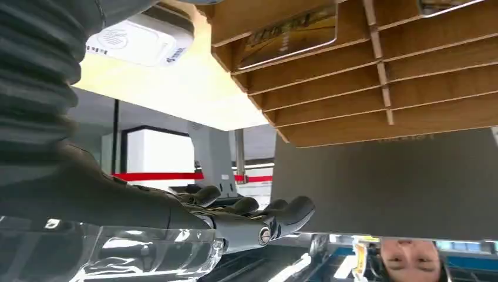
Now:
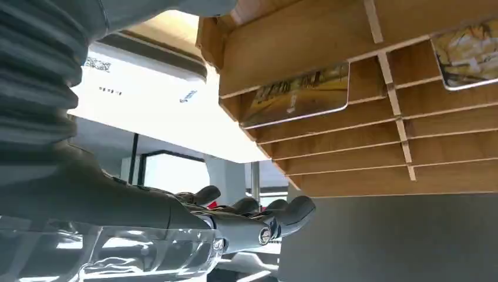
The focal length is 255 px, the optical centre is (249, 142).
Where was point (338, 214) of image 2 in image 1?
[323, 167]
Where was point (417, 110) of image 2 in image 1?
[397, 51]
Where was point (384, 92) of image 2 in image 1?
[368, 34]
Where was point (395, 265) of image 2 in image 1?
[373, 207]
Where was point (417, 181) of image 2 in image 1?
[395, 125]
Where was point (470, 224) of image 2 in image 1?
[438, 167]
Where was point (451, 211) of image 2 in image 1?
[423, 157]
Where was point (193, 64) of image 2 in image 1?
[180, 19]
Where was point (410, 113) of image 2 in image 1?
[390, 55]
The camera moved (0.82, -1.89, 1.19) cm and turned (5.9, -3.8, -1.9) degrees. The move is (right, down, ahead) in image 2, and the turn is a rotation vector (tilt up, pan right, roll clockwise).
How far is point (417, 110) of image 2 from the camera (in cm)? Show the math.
Same point in image 1: (397, 51)
Lens distortion: small
Corrected for the turn = (397, 51) rotated by (-5.9, 3.8, 1.9) degrees = (418, 82)
Shift in y = 82 - 110 = -28 px
Pixels from centre = 82 - 142 = -60 px
Depth = (focal length * move down - pixels from centre * move ahead) / shift = (255 * (-1.89) - (-60) * 1.19) / (-28) = (-481.95 - (-71.4)) / (-28) = -410.55 / (-28) = 14.7 cm
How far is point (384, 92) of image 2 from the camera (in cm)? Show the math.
Same point in image 1: (368, 34)
Lens distortion: small
Corrected for the turn = (368, 34) rotated by (-5.9, 3.8, 1.9) degrees = (388, 65)
Shift in y = 65 - 92 = -27 px
Pixels from centre = 65 - 142 = -77 px
Depth = (focal length * move down - pixels from centre * move ahead) / shift = (255 * (-1.89) - (-77) * 1.19) / (-27) = (-481.95 - (-91.63)) / (-27) = -390.32 / (-27) = 14.5 cm
